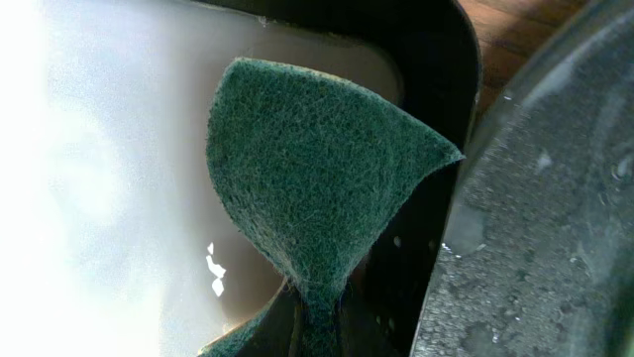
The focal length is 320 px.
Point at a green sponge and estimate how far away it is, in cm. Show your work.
Pixel: (322, 157)
Endpoints: (208, 136), (372, 243)
Apparent size = √((372 − 208)² + (243 − 136)²) = 196 px
Physical size ≈ 5.0 cm
Distance = focal length × physical size / apparent size = 320 × 5.0 / 196 = 8.2 cm
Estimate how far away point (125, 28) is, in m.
0.11
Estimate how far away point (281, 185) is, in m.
0.08
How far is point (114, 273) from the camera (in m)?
0.12
